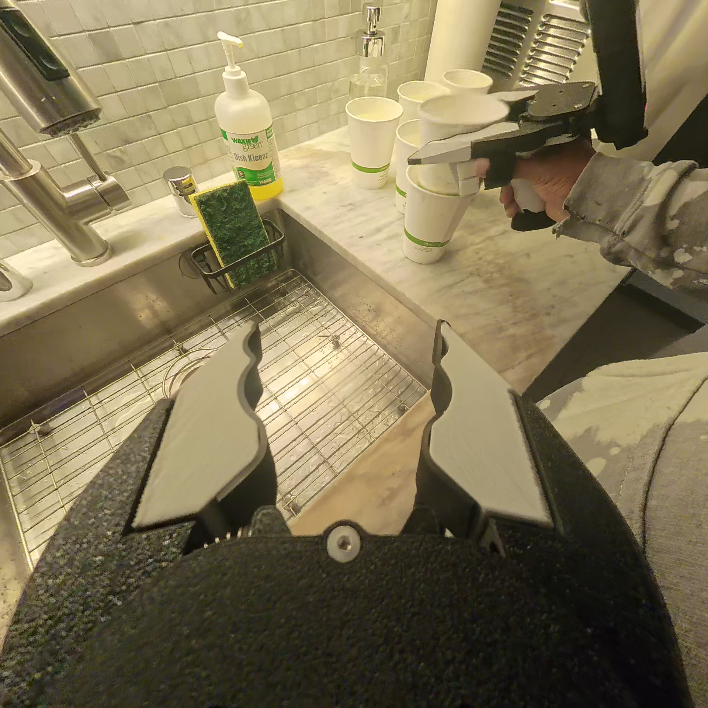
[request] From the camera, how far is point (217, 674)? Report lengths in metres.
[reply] It's 0.039 metres away.
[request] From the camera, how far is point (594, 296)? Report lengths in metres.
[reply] It's 0.417 metres away.
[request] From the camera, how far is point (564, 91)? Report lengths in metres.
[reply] It's 0.271 metres away.
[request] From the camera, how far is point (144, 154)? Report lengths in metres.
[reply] It's 0.459 metres away.
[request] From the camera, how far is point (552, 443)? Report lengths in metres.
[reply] It's 0.075 metres away.
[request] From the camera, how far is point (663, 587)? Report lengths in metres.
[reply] It's 0.114 metres away.
